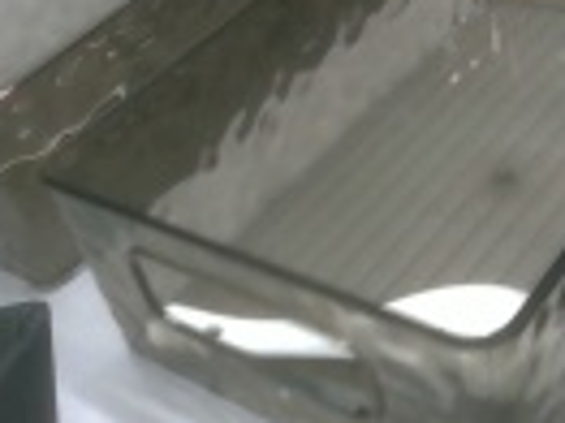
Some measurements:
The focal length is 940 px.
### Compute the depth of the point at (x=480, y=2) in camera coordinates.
about 442 millimeters

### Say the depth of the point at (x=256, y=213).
about 357 millimeters

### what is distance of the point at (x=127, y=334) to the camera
about 310 millimeters

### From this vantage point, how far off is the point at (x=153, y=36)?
about 360 millimeters

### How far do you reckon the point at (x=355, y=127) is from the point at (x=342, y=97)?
about 15 millimeters

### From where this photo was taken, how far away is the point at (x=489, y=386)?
about 196 millimeters

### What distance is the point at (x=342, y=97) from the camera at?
about 380 millimeters

